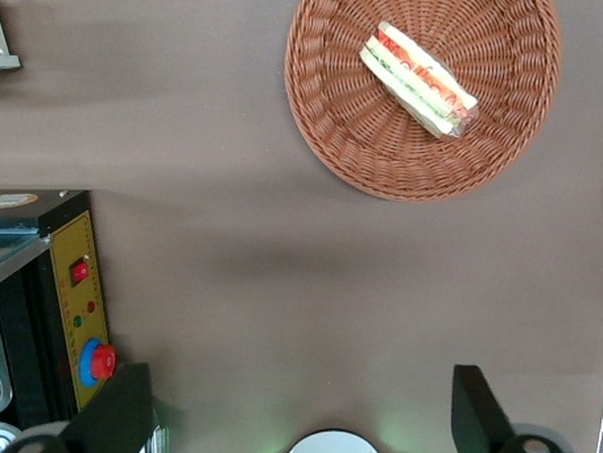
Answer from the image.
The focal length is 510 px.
**What's the camera depth reading for the spot at pixel x=12, y=101? Use inches.**
The camera's distance to the spot at pixel x=12, y=101 comes out to 24.6 inches.

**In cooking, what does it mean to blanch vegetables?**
Boil briefly, then cool in ice water

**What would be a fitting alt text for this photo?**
Overhead view of a wrapped sandwich in a round woven basket, with a black and yellow machine off to the left.

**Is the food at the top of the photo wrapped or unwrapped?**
Wrapped in clear plastic

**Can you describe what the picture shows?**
A robot's gripper camera looks down on a grayish-brown surface holding a wicker basket with food in it and a dark device whose yellow panel has a red knob.

**From the camera, how far is the sandwich at x=420, y=79? Use inches.**
The sandwich at x=420, y=79 has a depth from the camera of 19.7 inches.

**is the spot at pixel x=170, y=337 further away than 42 inches from cam
Answer yes or no.**
No

